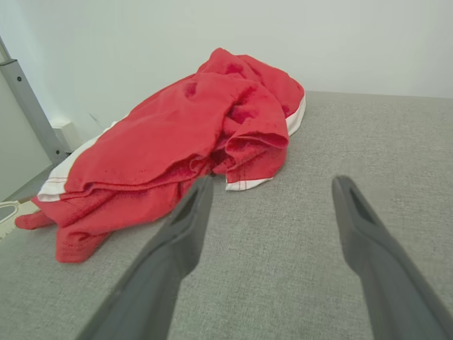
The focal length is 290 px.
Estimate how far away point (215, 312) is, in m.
0.191
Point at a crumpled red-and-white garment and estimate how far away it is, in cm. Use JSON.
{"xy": [172, 146], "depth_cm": 27.1}
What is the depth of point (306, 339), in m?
0.174
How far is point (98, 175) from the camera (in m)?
0.253
